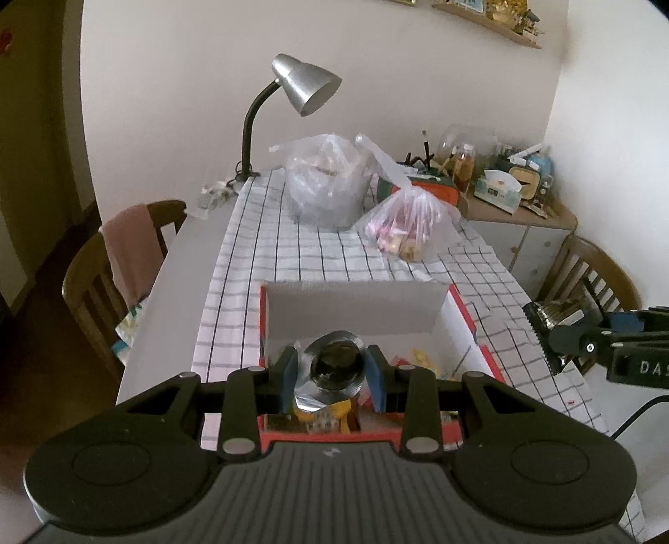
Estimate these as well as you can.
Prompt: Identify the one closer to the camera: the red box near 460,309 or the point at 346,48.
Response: the red box near 460,309

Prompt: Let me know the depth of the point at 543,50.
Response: 81.7 cm

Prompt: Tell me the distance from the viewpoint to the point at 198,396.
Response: 8.5 cm

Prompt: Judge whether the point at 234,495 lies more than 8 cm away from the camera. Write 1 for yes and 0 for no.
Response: 0

